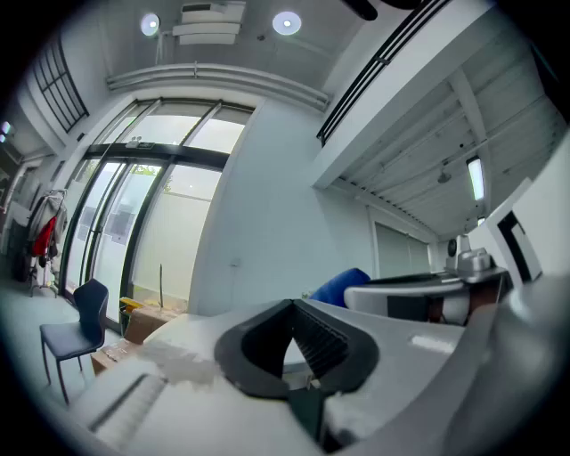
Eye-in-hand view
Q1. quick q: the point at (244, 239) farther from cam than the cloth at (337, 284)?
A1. Yes.

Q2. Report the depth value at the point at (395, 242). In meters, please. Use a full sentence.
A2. The distance between the lens and the point at (395, 242) is 2.372m.

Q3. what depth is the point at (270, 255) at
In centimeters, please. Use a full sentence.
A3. The range from the camera to the point at (270, 255) is 131.3cm.

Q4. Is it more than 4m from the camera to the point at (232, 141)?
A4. No.

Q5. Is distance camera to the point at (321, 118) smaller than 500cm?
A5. Yes.

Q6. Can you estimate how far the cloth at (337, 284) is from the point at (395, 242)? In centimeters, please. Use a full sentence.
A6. In the real scene, the point at (395, 242) and the cloth at (337, 284) are separated by 310.1cm, point to point.

